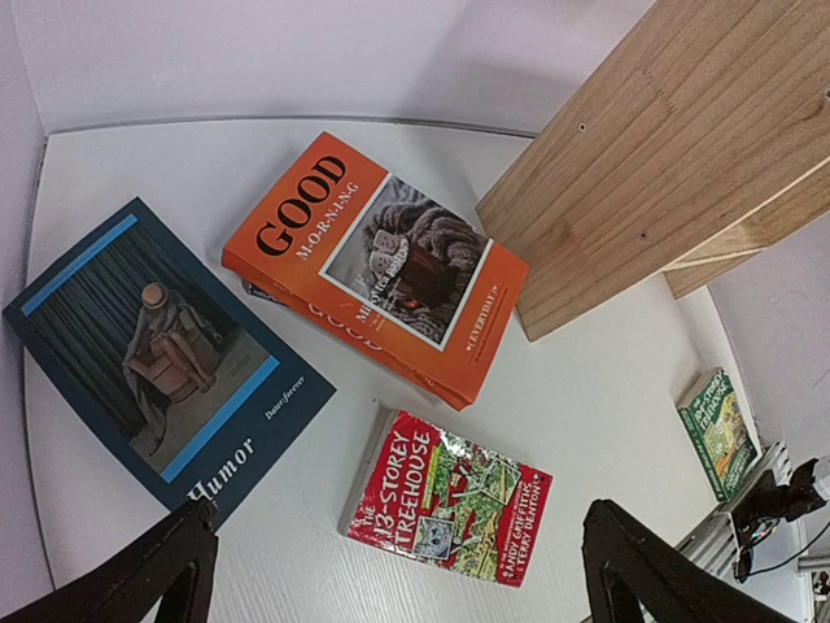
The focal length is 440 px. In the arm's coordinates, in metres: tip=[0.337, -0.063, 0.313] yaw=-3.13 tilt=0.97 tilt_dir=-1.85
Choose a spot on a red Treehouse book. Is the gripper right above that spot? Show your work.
Red Treehouse book: at (438, 500)
Going straight down, the gripper lands at: (270, 509)
Error right in the image ≈ 0.156 m
Error up in the image ≈ 0.013 m
Image right, in the arm's axes = (cos(yaw), sin(yaw)) = (cos(-3.13), sin(-3.13)) = (-1.000, -0.012)
Image up, in the arm's axes = (-sin(yaw), cos(yaw)) = (0.012, -1.000)
Move = error right × image right + error up × image up = 0.156 × (-1.000, -0.012) + 0.013 × (0.012, -1.000) = (-0.156, -0.015) m
Target = tip + move = (0.337, -0.063) + (-0.156, -0.015) = (0.181, -0.078) m
Length of the move = √((-0.156)² + (-0.015)²) = 0.157 m
Lined up (within 0.02 m)? 0.157 ≥ 0.02, so no
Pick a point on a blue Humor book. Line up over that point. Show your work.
Blue Humor book: at (179, 379)
Going straight down, the gripper lands at: (270, 509)
Error right in the image ≈ -0.090 m
Error up in the image ≈ 0.097 m
Image right, in the arm's axes = (cos(yaw), sin(yaw)) = (cos(-3.13), sin(-3.13)) = (-1.000, -0.012)
Image up, in the arm's axes = (-sin(yaw), cos(yaw)) = (0.012, -1.000)
Move = error right × image right + error up × image up = -0.090 × (-1.000, -0.012) + 0.097 × (0.012, -1.000) = (0.091, -0.096) m
Target = tip + move = (0.337, -0.063) + (0.091, -0.096) = (0.428, -0.159) m
Length of the move = √(0.091² + (-0.096)²) = 0.132 m
Lined up before moving (within 0.02 m)? 0.132 ≥ 0.02, so no
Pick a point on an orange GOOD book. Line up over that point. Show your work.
Orange GOOD book: at (344, 243)
Going straight down, the gripper lands at: (270, 509)
Error right in the image ≈ 0.038 m
Error up in the image ≈ 0.241 m
Image right, in the arm's axes = (cos(yaw), sin(yaw)) = (cos(-3.13), sin(-3.13)) = (-1.000, -0.012)
Image up, in the arm's axes = (-sin(yaw), cos(yaw)) = (0.012, -1.000)
Move = error right × image right + error up × image up = 0.038 × (-1.000, -0.012) + 0.241 × (0.012, -1.000) = (-0.035, -0.241) m
Target = tip + move = (0.337, -0.063) + (-0.035, -0.241) = (0.302, -0.304) m
Length of the move = √((-0.035)² + (-0.241)²) = 0.244 m
Lined up before moving (within 0.02 m)? 0.244 ≥ 0.02, so no
